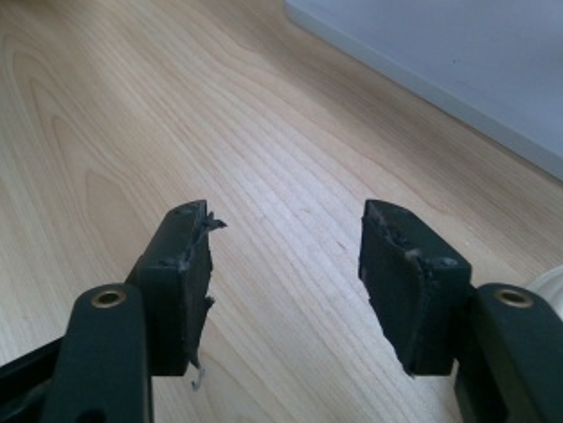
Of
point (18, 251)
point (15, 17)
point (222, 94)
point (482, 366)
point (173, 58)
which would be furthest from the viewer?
point (15, 17)

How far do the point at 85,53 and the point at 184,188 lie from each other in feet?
0.498

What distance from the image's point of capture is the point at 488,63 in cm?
21.7

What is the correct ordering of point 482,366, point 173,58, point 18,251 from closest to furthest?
point 482,366 < point 18,251 < point 173,58

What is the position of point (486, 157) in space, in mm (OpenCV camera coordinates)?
(102, -27, 201)

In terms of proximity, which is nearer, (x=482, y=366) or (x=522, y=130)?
(x=482, y=366)

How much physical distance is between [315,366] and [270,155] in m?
0.110

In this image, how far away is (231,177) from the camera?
0.211m

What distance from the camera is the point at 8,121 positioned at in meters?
0.252

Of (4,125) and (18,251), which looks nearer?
(18,251)

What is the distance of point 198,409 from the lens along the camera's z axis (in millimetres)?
159

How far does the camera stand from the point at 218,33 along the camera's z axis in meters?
0.268

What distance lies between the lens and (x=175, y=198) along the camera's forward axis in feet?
0.684

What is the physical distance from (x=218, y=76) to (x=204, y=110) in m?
0.029

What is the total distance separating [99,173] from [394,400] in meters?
0.191

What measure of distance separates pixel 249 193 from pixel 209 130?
0.169 feet

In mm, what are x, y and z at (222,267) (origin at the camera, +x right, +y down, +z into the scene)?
(-29, 27, 188)

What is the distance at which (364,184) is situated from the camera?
201mm

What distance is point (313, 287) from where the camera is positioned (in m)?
0.179

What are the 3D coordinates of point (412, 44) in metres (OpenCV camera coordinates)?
(0.075, -0.097, 0.230)

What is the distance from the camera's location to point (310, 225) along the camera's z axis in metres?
0.193

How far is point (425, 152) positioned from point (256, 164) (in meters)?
0.088
